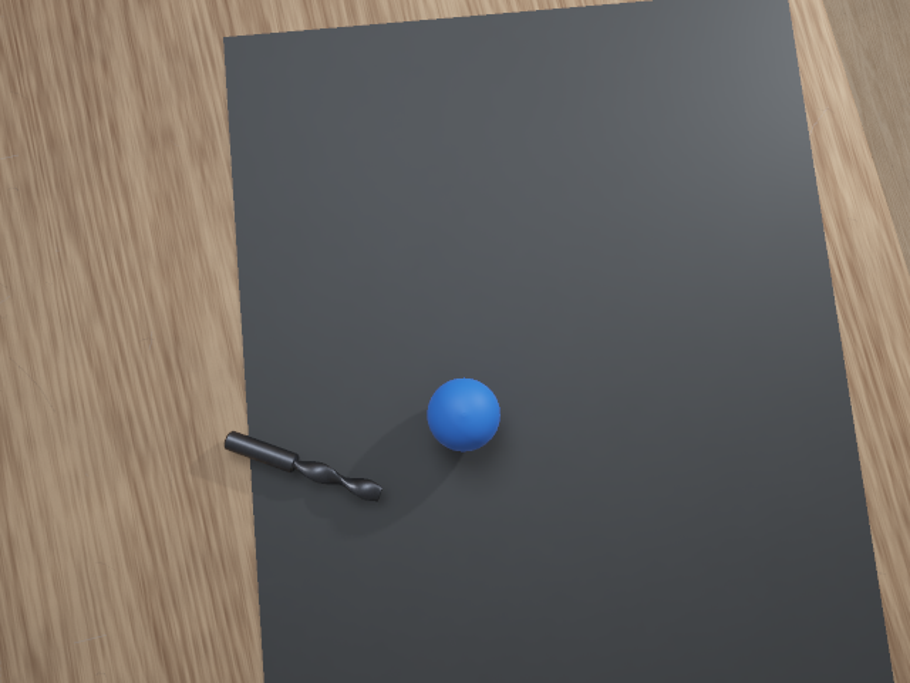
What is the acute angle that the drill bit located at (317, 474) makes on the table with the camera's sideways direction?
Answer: 19°
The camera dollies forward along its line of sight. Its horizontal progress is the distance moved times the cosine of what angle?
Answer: 84°
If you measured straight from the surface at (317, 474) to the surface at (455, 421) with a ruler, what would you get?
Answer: 88 millimetres
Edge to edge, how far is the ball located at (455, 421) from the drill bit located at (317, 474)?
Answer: 41 millimetres
